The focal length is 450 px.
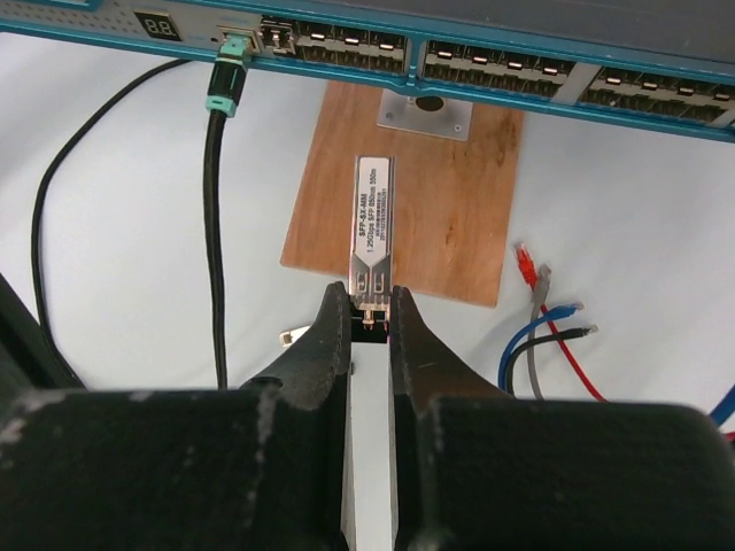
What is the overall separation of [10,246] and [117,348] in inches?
6.57

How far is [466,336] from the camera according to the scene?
425 millimetres

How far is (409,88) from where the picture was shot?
0.194m

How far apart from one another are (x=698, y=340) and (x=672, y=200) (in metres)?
0.143

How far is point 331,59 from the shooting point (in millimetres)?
187

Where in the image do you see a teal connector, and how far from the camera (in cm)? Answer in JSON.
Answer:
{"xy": [225, 83], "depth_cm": 17.9}

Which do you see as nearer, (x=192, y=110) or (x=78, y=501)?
(x=78, y=501)

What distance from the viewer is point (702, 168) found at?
46.2cm

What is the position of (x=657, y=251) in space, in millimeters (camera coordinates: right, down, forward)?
(282, -27, 440)

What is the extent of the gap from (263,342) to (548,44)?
350 mm

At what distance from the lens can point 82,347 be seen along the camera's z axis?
43.4 centimetres

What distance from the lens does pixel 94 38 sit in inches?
7.80

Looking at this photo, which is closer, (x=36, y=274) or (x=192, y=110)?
(x=36, y=274)

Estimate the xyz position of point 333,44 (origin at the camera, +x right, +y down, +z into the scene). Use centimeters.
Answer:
(-1.6, -9.3, 17.7)

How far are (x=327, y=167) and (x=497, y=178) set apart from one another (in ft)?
0.575

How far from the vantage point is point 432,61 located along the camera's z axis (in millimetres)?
178

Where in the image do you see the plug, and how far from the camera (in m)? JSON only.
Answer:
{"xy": [371, 224], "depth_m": 0.140}

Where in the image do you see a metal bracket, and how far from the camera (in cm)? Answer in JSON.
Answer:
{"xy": [426, 114], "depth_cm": 47.5}

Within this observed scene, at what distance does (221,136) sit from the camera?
0.184 m

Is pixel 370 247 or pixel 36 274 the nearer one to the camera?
pixel 370 247
